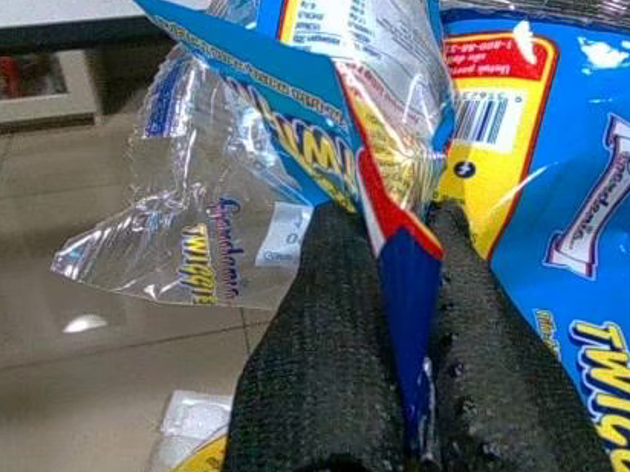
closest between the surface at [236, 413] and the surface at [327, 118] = the surface at [236, 413]
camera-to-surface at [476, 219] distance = 11 cm
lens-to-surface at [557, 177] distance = 11 cm
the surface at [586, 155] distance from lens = 12 cm
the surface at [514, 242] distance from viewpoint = 12 cm
